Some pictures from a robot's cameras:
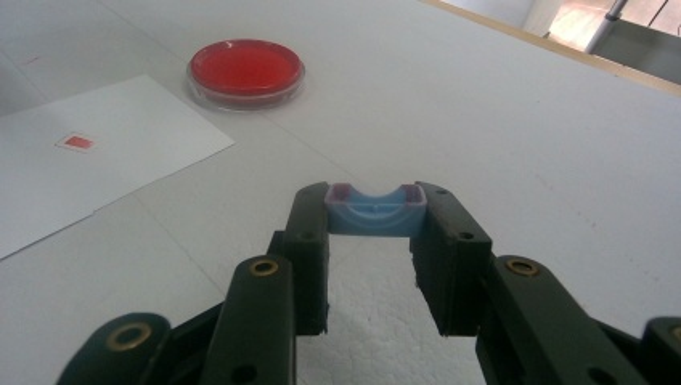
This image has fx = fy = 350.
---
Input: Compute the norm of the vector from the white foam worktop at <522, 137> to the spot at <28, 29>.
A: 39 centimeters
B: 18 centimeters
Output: A
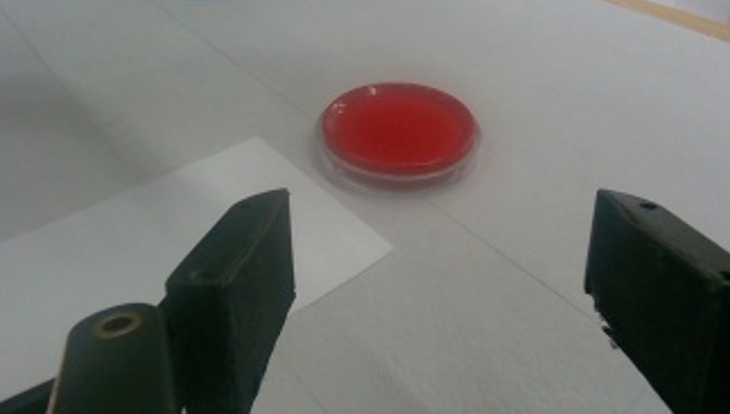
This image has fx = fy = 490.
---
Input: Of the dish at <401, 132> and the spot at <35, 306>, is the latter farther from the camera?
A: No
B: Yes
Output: A
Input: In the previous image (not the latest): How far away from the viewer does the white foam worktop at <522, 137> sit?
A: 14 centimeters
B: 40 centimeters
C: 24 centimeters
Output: C
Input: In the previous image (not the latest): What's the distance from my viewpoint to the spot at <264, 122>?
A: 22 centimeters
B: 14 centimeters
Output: A
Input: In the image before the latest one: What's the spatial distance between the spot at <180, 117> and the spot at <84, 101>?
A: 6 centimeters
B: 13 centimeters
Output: A
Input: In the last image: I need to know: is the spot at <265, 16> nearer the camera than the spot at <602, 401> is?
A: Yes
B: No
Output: B
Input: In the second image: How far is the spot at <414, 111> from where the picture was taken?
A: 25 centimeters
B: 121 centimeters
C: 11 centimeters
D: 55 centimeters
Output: A
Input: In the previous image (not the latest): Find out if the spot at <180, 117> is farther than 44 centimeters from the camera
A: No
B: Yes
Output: A
